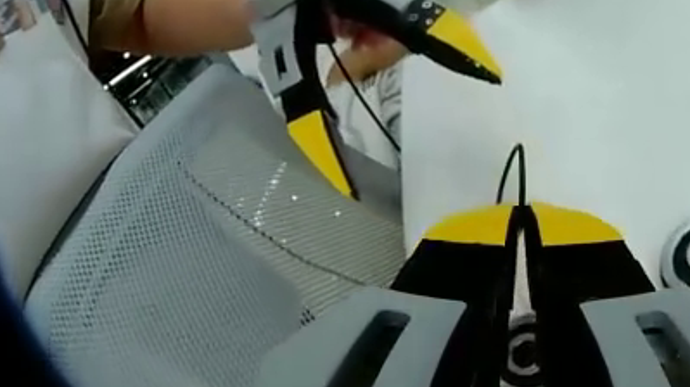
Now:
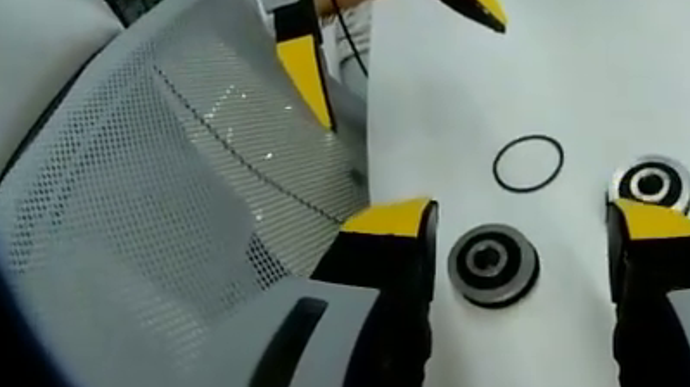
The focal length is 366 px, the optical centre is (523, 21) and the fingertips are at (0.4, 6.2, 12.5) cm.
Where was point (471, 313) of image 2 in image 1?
out of view
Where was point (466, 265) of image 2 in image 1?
[507, 364]
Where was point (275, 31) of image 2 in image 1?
[285, 113]
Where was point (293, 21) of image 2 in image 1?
[300, 100]
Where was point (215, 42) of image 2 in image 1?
[231, 131]
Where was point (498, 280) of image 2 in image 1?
[536, 376]
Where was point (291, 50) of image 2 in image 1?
[302, 129]
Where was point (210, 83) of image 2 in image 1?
[232, 172]
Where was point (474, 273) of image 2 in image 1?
[515, 372]
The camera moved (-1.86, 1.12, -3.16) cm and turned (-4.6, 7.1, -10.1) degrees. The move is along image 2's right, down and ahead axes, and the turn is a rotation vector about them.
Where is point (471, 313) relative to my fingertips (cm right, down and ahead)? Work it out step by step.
In image 1: out of view, so can't triangulate
Depth by eye: about 13.3 cm
Right of the camera: about -2.5 cm
Down from the camera: about 14.0 cm
Offset = (right, down, depth) - fingertips = (-2.5, 14.0, 13.3) - (0.4, 6.2, 12.5) = (-2.9, 7.8, 0.8) cm
Between the fingers? no
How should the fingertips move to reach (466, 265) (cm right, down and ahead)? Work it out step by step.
In image 1: (507, 364)
Lens distortion: too large to triangulate
Depth by eye: about 14.1 cm
Right of the camera: about -2.6 cm
Down from the camera: about 11.3 cm
Offset = (right, down, depth) - fingertips = (-2.6, 11.3, 14.1) - (0.4, 6.2, 12.5) = (-3.0, 5.1, 1.6) cm
Between the fingers? no
